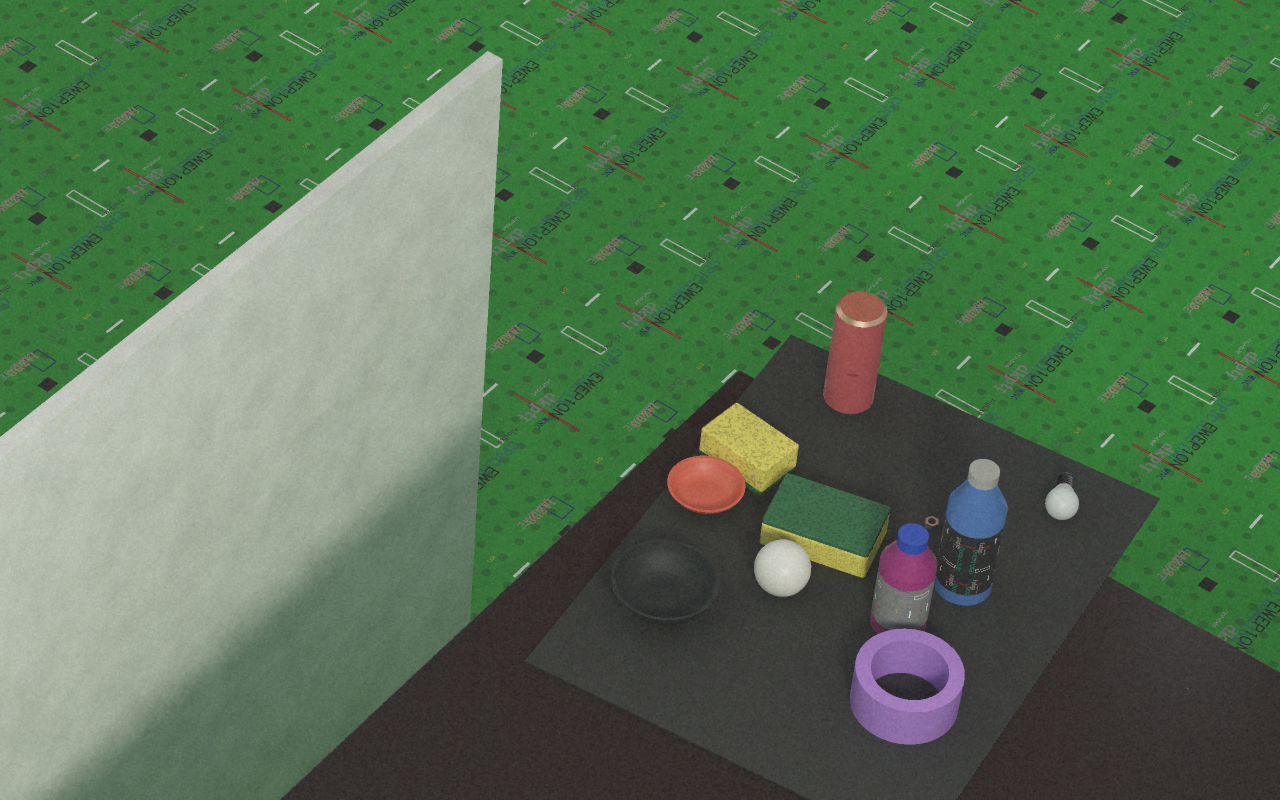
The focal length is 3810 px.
How far do you reckon the sponge seen at (826, 524) is from the can seen at (855, 352)? In centimeters, please. Tell me briefly. Answer: Around 20 centimetres.
How far do you reckon the bottle seen at (971, 536) is from the surface at (847, 295)? In centimeters, please. Tell me briefly. Answer: Around 32 centimetres.
How far do you reckon the surface at (557, 168) is from the surface at (842, 396)? In centimeters, please. Tell me briefly. Answer: Around 148 centimetres.
How far do you reckon the surface at (488, 545) is from the surface at (255, 713)? In centimeters, please. Tell me briefly. Answer: Around 67 centimetres.
How far do you reckon the surface at (824, 538) is from the surface at (174, 556)? In centimeters, please. Tell me briefly. Answer: Around 67 centimetres.
